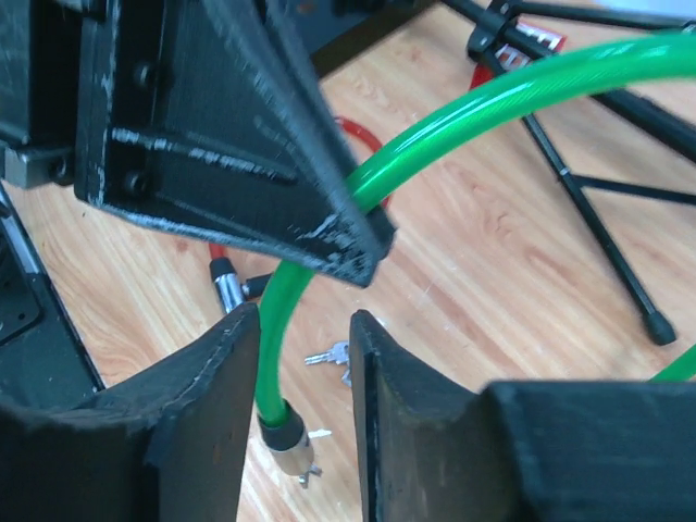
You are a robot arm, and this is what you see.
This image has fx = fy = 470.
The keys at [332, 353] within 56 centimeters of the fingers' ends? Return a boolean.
true
